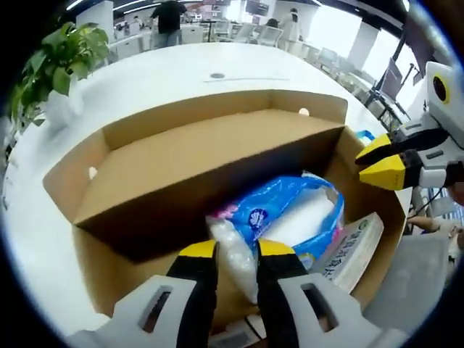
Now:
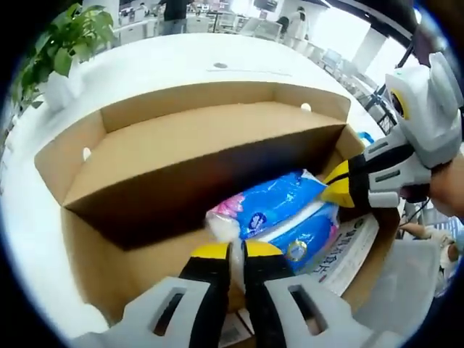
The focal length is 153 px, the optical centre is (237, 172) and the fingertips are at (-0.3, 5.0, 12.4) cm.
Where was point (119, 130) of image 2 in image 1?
[123, 147]
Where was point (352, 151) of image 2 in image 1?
[353, 151]
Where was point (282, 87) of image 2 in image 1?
[279, 93]
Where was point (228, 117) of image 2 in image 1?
[227, 129]
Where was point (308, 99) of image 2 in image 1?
[305, 104]
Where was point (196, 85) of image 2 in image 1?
[195, 99]
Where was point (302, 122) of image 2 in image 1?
[302, 129]
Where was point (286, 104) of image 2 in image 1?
[285, 110]
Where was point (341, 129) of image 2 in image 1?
[340, 131]
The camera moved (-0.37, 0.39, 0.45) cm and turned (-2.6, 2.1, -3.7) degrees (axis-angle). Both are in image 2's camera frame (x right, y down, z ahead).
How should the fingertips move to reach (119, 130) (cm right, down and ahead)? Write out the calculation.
Match in image 1: (123, 147)
Lens distortion: too large to triangulate
Depth by eye ≈ 15.4 cm
Right of the camera ≈ -15.8 cm
Down from the camera ≈ -5.7 cm
Offset = (right, down, depth) - fingertips = (-15.8, -5.7, 15.4) - (-0.3, 5.0, 12.4) = (-15.5, -10.7, 3.0) cm
If I closed now, would that point be between the fingertips? no
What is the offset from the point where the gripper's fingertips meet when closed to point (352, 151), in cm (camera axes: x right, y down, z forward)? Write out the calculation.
Match in image 1: (353, 151)
Lens distortion: too large to triangulate
Depth by eye ≈ 15.6 cm
Right of the camera ≈ 14.9 cm
Down from the camera ≈ -2.8 cm
Offset = (right, down, depth) - fingertips = (14.9, -2.8, 15.6) - (-0.3, 5.0, 12.4) = (15.2, -7.8, 3.2) cm
If I closed now, would that point be between the fingertips? no
